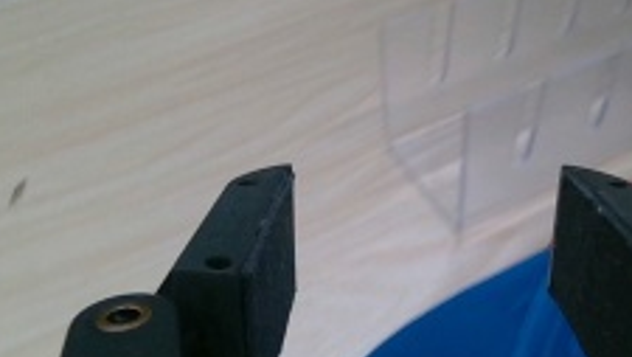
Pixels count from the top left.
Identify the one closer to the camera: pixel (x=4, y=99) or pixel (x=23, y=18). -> Pixel (x=4, y=99)
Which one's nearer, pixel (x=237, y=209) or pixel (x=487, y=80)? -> Pixel (x=237, y=209)
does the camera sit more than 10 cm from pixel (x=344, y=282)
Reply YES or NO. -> YES
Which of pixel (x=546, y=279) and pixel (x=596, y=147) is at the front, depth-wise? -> Pixel (x=546, y=279)
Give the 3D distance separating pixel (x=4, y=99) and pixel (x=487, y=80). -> 27.1 cm
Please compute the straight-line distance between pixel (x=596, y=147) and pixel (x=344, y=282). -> 13.0 cm
